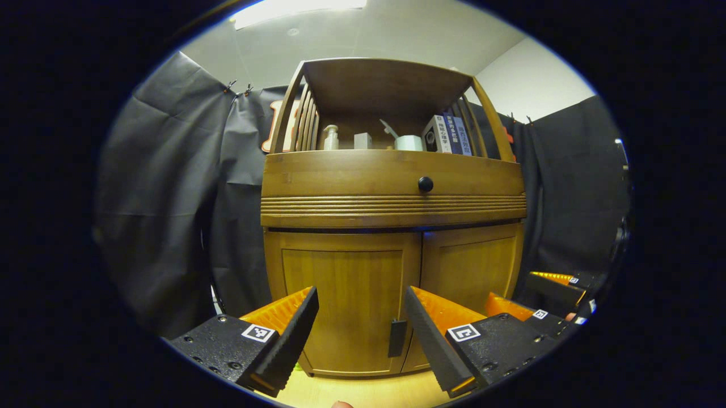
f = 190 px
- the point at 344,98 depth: 57.0 cm.
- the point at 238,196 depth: 56.5 cm.
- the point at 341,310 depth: 26.2 cm.
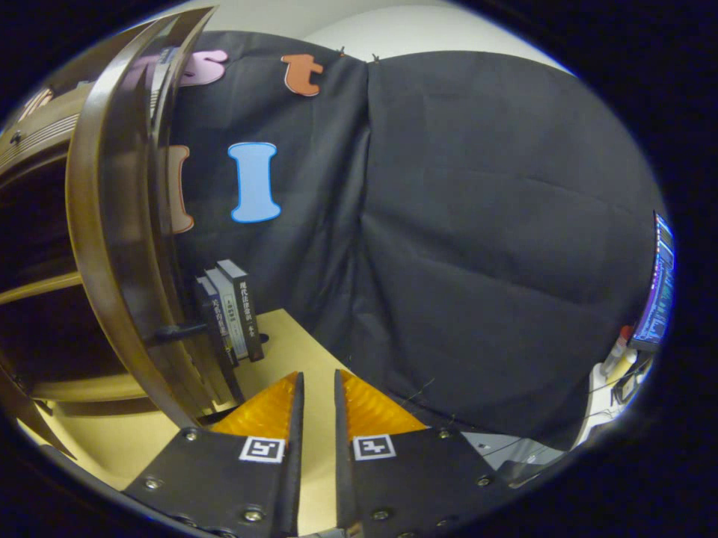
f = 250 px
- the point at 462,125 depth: 67.6 cm.
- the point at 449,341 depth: 82.1 cm.
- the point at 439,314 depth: 84.5 cm.
